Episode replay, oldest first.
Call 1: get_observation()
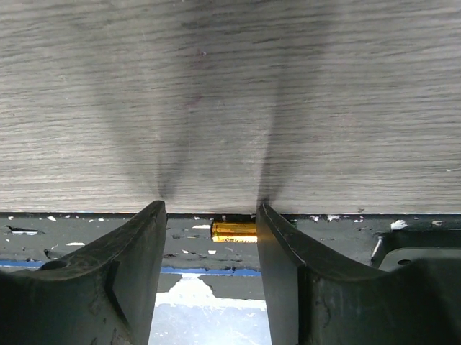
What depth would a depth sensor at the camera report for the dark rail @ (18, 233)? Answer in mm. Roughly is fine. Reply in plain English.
192 mm or so.
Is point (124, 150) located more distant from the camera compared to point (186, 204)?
no
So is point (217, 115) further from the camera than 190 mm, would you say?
no
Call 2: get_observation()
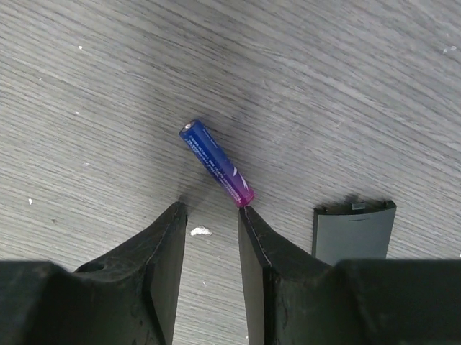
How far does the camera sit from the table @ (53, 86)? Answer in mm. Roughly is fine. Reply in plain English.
The table @ (53, 86) sits about 119 mm away.
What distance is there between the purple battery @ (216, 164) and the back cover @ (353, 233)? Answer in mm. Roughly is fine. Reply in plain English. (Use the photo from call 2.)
Best guess: 78 mm.
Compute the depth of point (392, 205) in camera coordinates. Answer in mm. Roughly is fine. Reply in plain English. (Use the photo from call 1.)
Maybe 143 mm.
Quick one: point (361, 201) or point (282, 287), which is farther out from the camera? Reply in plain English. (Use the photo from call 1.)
I'd go with point (361, 201).
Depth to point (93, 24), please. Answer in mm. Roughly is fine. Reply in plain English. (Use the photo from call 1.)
It's about 87 mm away.
